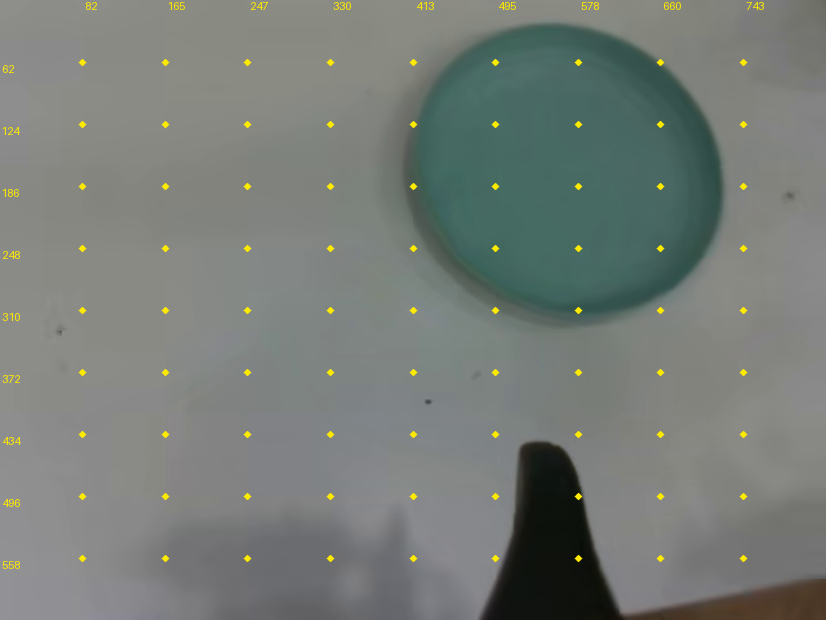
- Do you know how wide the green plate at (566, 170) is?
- Around 20.3 centimetres
